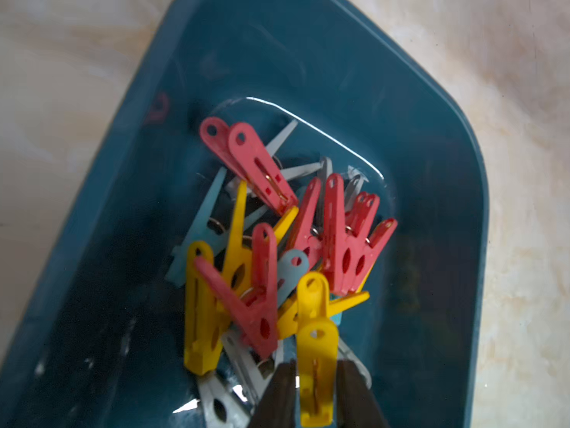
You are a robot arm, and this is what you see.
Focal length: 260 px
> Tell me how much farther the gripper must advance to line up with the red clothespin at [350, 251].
49 millimeters
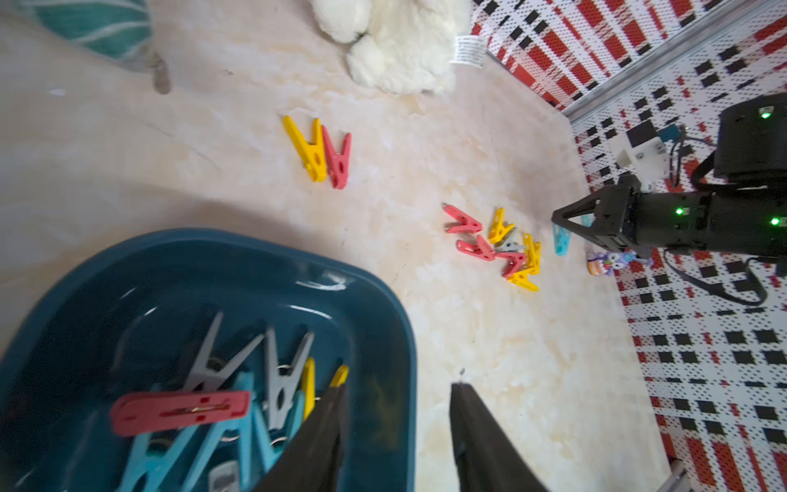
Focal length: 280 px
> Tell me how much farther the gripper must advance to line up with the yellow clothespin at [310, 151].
173 millimeters
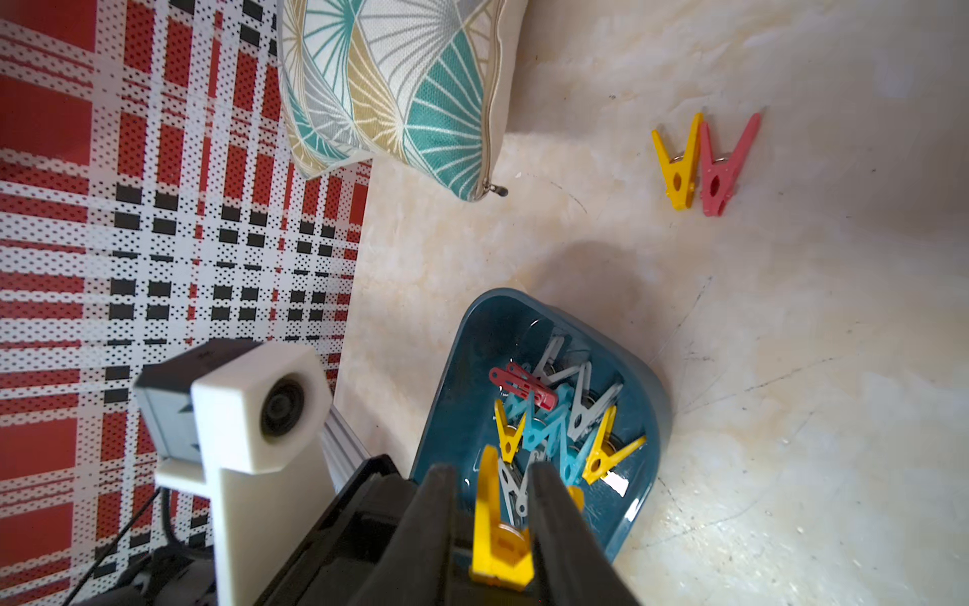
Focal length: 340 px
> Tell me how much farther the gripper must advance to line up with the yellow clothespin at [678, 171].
167 millimeters
